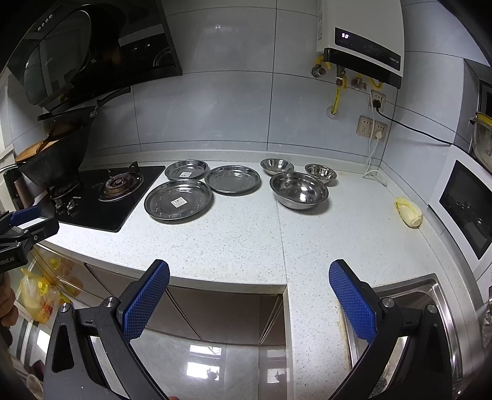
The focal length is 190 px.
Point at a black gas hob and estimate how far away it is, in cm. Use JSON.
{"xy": [100, 199], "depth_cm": 49.2}
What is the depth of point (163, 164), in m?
0.696
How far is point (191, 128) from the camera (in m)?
0.646
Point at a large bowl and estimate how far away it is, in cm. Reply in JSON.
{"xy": [298, 190], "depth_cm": 55.3}
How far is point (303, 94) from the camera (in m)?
0.544
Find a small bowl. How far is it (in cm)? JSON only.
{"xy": [272, 166], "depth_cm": 65.4}
